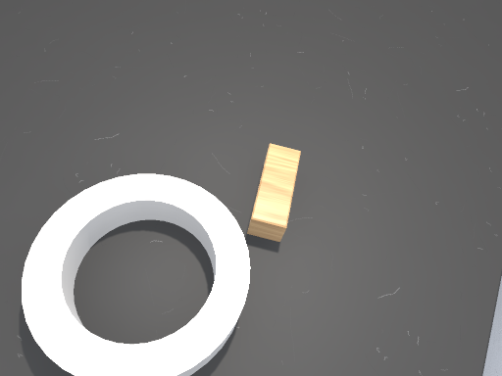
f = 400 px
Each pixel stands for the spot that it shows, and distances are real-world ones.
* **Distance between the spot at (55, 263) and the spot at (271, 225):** 11.4 cm
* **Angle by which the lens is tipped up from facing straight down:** 32°
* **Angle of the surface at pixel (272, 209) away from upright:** 90°
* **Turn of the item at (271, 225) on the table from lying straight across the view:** 78°
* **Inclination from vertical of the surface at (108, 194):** 90°
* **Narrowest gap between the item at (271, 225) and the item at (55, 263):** 0.9 cm
